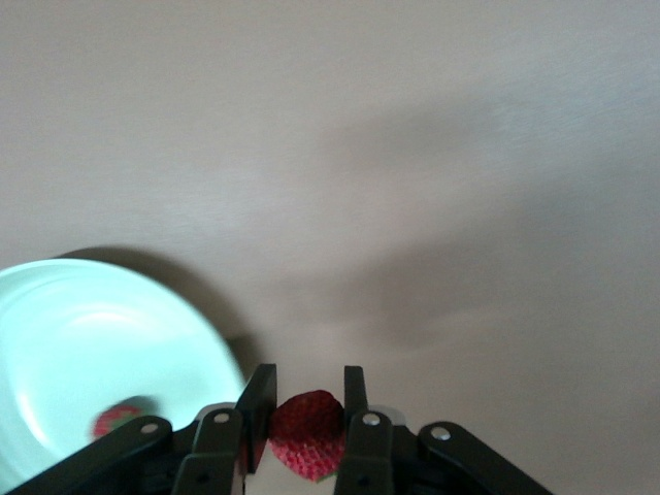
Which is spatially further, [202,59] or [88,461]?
[202,59]

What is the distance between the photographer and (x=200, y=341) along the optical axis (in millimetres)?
239

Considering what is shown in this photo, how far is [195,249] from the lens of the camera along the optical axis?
0.242m

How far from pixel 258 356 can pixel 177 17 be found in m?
0.203

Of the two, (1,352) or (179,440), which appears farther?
(1,352)

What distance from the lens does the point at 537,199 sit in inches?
9.08

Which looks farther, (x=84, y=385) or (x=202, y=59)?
(x=84, y=385)

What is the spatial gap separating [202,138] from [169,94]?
31mm

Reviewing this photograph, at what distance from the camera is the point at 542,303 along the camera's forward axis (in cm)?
24.1

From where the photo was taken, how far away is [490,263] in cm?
23.8

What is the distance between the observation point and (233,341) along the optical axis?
0.823ft

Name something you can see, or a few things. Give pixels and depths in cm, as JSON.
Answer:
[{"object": "strawberry", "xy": [306, 434], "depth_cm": 13.5}]

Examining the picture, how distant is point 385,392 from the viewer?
0.254 metres

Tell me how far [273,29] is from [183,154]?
87 millimetres

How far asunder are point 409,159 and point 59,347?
0.805 feet

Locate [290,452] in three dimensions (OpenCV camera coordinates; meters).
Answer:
(-0.015, 0.069, 0.137)

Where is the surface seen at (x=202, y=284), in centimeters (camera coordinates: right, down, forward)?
(-8.0, 2.0, 24.5)

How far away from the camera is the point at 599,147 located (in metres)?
0.225
